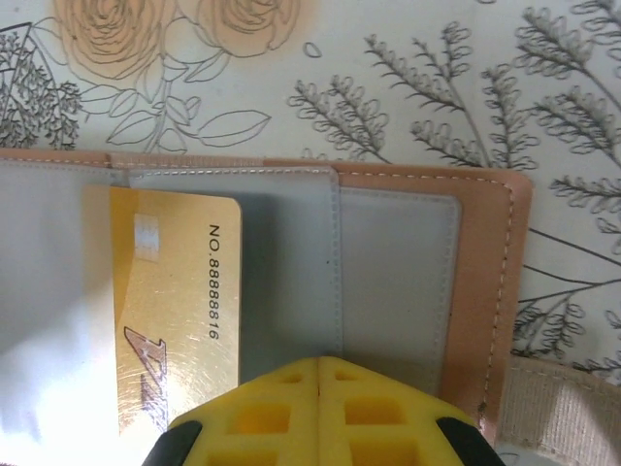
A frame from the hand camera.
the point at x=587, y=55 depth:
74 millimetres
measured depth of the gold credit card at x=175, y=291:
102 millimetres
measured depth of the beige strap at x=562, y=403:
84 millimetres
